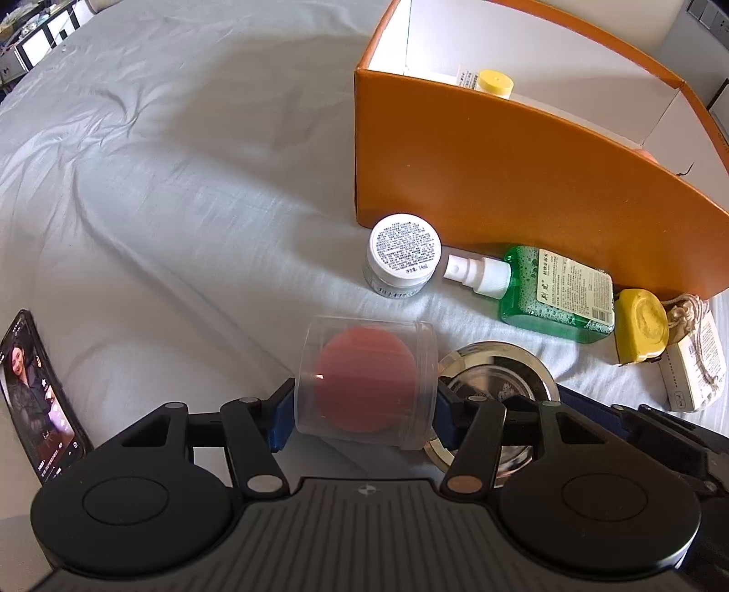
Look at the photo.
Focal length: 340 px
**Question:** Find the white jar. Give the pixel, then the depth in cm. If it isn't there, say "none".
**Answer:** (403, 255), 18 cm

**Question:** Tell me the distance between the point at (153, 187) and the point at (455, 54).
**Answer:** Approximately 31 cm

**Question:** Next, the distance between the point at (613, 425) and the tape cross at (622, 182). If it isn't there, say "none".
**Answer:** none

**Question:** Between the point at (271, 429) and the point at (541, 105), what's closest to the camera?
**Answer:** The point at (271, 429)

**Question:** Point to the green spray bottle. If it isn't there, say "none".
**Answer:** (551, 291)

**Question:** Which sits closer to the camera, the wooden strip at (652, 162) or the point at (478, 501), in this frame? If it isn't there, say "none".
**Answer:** none

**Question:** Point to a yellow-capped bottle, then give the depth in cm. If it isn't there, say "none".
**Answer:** (492, 84), 17 cm

